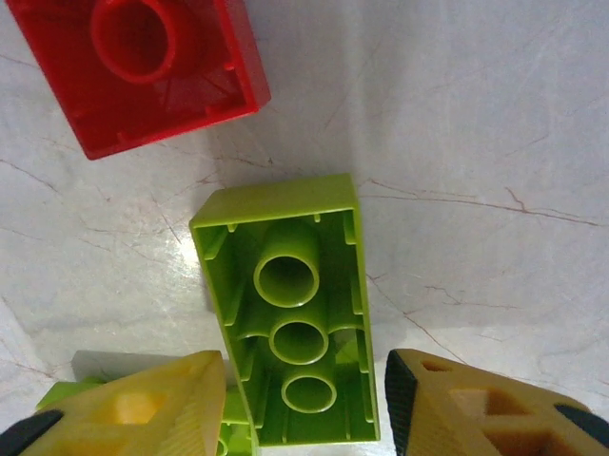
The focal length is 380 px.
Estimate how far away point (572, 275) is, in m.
0.095
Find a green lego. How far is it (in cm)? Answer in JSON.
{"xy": [280, 246], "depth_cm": 7.3}
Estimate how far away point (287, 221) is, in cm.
8.0
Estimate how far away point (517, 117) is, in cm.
8.0
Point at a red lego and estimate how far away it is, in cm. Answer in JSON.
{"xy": [143, 71], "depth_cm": 6.1}
